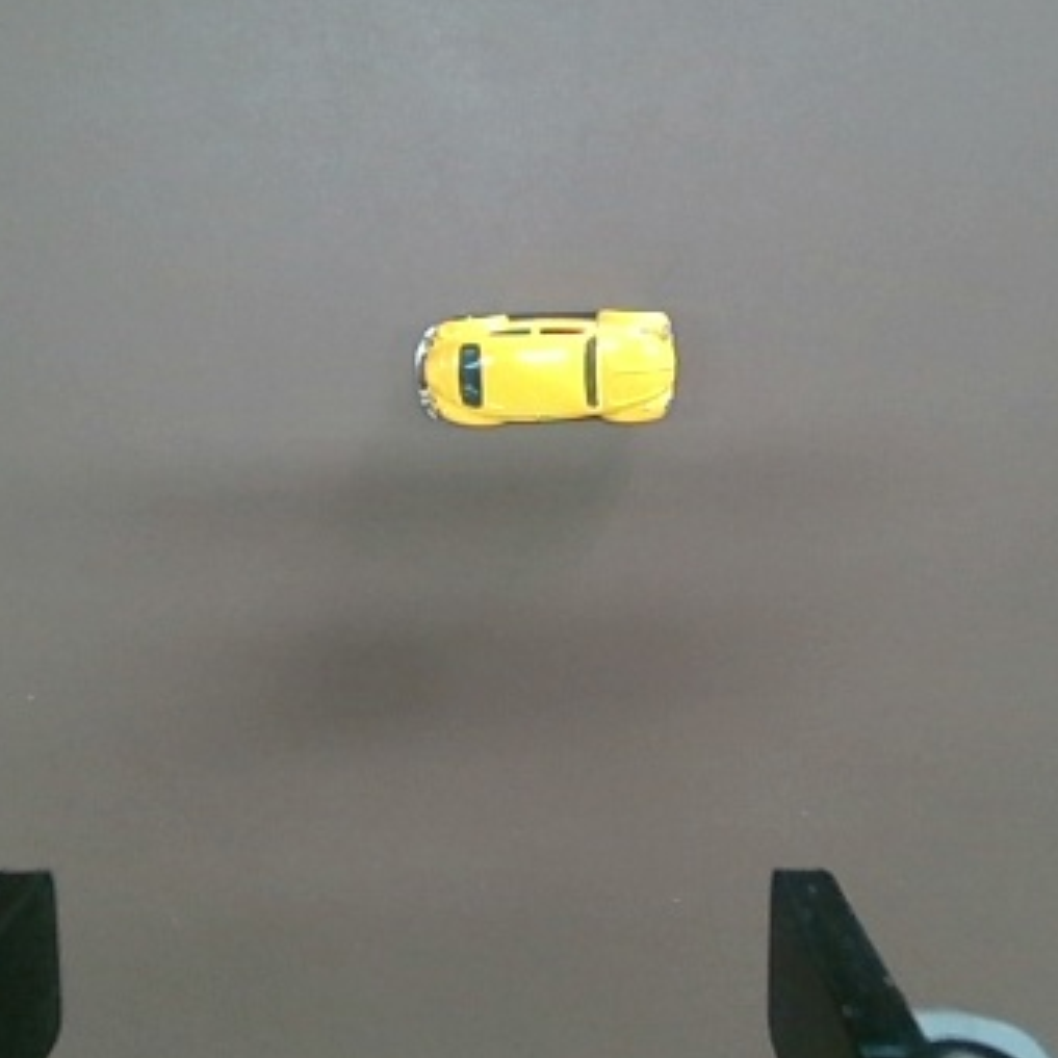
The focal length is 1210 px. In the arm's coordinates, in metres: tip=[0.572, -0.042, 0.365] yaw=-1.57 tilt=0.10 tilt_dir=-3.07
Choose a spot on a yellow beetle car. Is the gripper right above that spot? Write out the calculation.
Yellow beetle car: at (488, 369)
Spot straight below the gripper: (462, 423)
Gap right in the image ≈ 0.012 m
Gap up in the image ≈ 0.024 m
Image right, in the arm's axes = (cos(yaw), sin(yaw)) = (cos(-1.57), sin(-1.57)) = (0.001, -1.000)
Image up, in the arm's axes = (-sin(yaw), cos(yaw)) = (1.000, 0.001)
Move = gap right × image right + gap up × image up = 0.012 × (0.001, -1.000) + 0.024 × (1.000, 0.001) = (0.024, -0.012) m
Goal = tip + move = (0.572, -0.042) + (0.024, -0.012) = (0.596, -0.054) m
Distance to move = √(0.024² + (-0.012)²) = 0.027 m
Lined up (within 0.02 m)? 0.027 ≥ 0.02, so no
